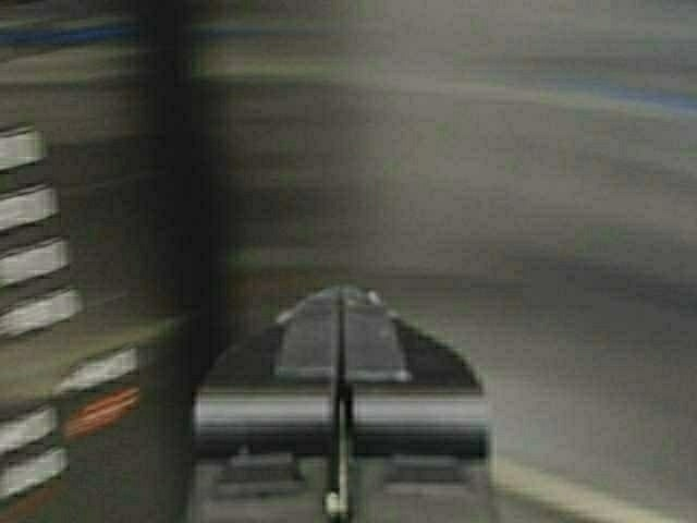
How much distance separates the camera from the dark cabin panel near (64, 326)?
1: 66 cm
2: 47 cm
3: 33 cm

2

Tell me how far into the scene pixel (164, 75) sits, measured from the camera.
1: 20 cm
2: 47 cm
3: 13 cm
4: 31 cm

2

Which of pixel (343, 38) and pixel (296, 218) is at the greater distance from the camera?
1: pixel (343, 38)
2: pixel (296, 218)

2

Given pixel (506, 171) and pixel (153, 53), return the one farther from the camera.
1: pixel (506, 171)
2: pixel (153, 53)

2

